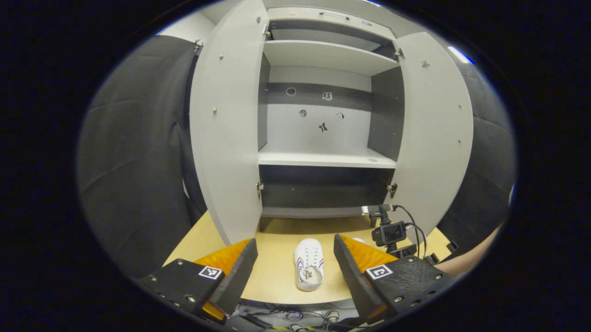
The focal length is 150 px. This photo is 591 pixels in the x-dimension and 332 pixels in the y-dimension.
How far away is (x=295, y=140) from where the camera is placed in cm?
67.2

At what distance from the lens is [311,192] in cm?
63.3

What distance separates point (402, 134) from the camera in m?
0.40

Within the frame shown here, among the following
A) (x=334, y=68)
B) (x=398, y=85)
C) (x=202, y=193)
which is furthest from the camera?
(x=334, y=68)

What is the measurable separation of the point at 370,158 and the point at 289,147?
13.39 inches

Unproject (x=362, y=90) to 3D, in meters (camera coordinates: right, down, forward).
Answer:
(0.331, -0.433, 0.580)

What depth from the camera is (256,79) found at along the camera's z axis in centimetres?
30.6

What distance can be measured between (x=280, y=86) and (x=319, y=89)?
18.2 centimetres

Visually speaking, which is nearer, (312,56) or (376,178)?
(312,56)

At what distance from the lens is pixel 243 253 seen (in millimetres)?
105

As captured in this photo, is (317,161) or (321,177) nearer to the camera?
(317,161)

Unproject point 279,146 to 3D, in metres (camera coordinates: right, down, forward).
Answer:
(-0.071, -0.108, 0.661)

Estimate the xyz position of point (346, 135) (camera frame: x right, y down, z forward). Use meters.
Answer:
(0.250, -0.176, 0.666)

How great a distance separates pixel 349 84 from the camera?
0.57m

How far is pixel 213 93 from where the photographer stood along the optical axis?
0.482 ft

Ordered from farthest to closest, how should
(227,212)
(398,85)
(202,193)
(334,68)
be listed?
(334,68)
(398,85)
(227,212)
(202,193)

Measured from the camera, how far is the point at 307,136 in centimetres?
66.5

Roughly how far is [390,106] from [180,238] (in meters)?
1.53

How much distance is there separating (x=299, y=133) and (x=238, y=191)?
0.47m

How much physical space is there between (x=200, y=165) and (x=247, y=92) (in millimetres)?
220

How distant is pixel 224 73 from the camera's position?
6.10 inches

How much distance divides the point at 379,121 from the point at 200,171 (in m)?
0.68

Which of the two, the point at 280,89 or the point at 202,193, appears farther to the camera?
the point at 280,89
